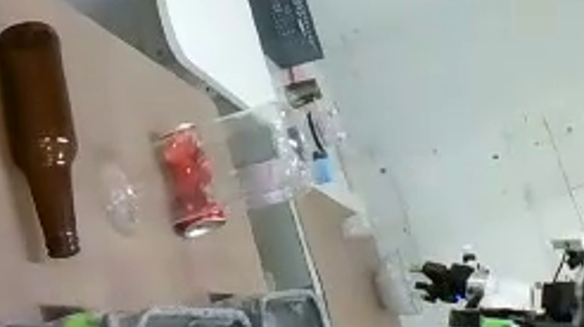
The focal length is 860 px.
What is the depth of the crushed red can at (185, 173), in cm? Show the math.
Actual size ≈ 12.5 cm
Edge pixels: (174, 131), (202, 233)
Size in pixels = √((202 - 174)² + (233 - 131)²) = 106 px
Distance from the camera = focal length × actual size / size in pixels = 860 × 12.5 / 106 = 101.4 cm
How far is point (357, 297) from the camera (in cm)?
247.2
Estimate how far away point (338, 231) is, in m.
2.486
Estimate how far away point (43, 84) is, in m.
0.669
